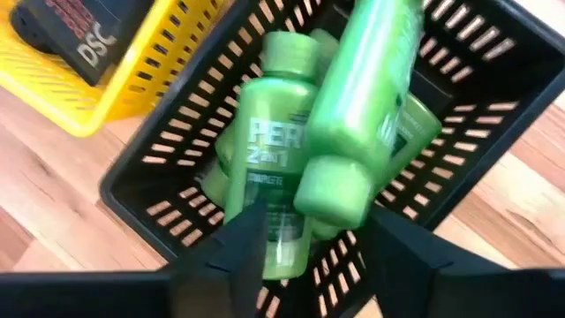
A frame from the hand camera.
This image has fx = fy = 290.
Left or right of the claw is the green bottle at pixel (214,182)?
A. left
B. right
A. left

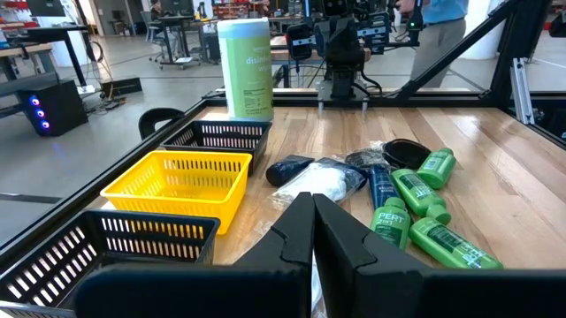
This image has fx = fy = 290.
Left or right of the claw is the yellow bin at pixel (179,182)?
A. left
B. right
A. left

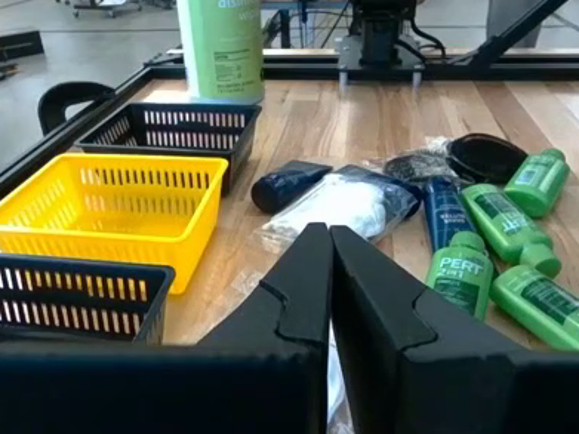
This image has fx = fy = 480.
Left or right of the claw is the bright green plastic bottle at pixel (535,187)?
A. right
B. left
A. right

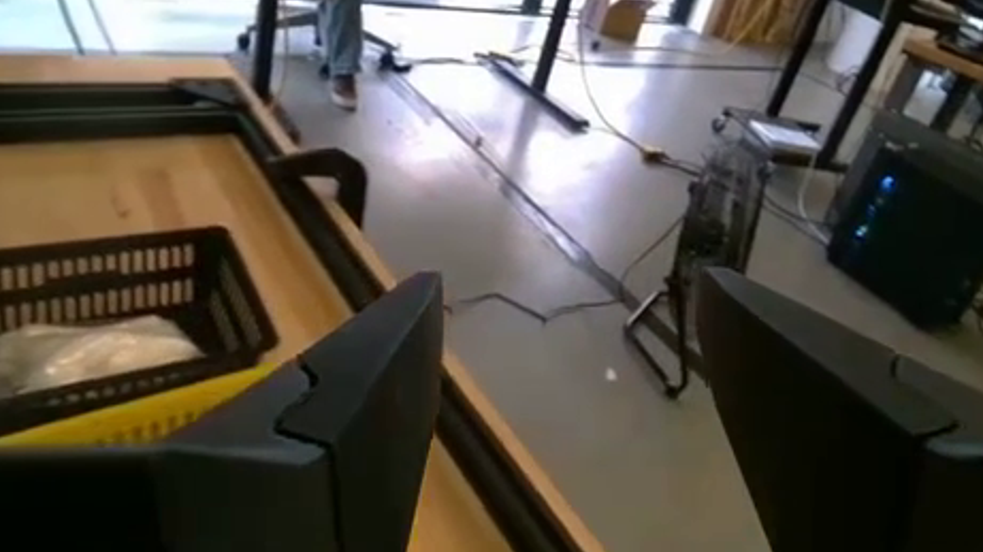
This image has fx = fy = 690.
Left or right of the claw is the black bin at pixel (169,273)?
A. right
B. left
B. left

